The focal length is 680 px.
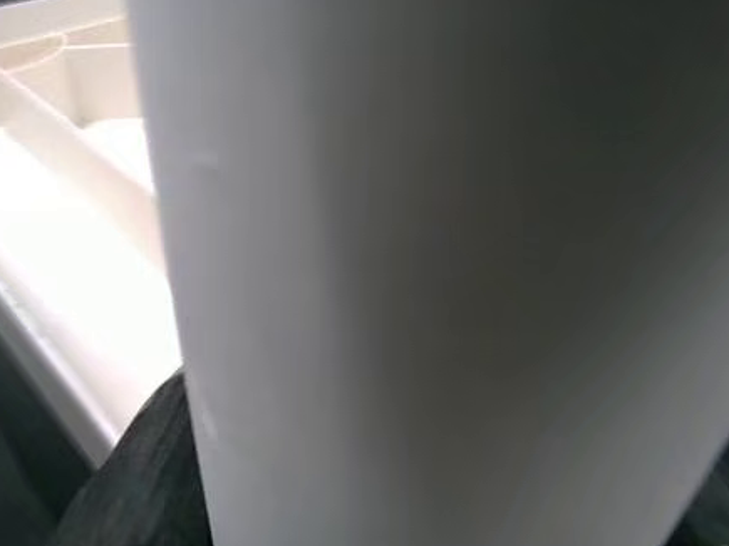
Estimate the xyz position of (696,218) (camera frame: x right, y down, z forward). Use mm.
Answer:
(23, -4, 48)

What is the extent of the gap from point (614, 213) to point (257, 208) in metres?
0.025

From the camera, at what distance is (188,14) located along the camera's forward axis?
46 mm

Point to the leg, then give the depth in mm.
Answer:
(426, 236), 48 mm

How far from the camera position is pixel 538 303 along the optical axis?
5.1cm

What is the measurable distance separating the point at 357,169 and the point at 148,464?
3.5cm

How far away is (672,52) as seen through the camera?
0.140 ft

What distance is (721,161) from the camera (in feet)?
0.152

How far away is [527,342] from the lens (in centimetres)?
5.2

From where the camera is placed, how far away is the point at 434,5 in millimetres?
42

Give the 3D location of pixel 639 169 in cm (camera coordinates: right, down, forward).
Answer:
(1.8, -0.7, 4.6)

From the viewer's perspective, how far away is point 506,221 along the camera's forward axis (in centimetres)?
4.8

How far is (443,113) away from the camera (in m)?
0.045
